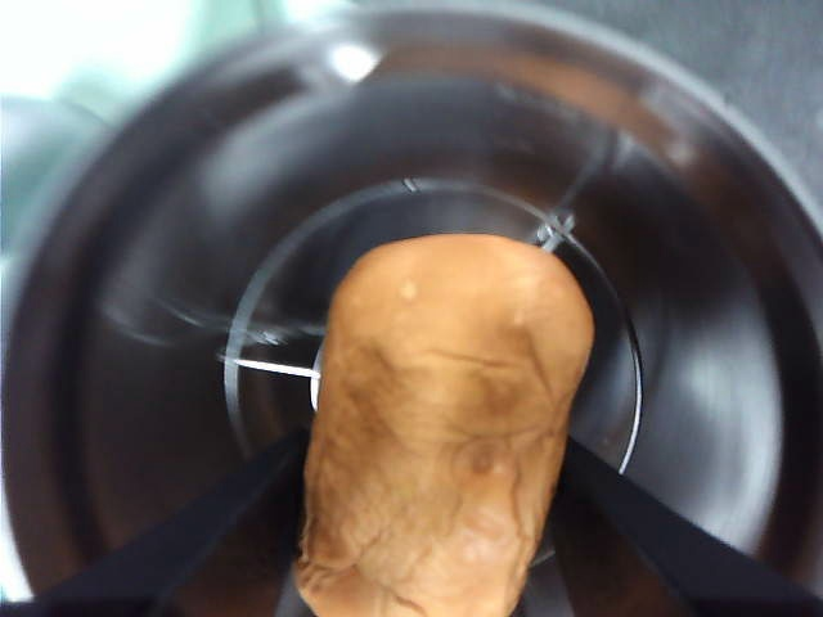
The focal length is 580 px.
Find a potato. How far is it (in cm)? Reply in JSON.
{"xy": [444, 432], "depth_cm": 8.6}
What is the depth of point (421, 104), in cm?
15.7
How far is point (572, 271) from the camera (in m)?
0.184
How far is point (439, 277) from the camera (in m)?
0.091
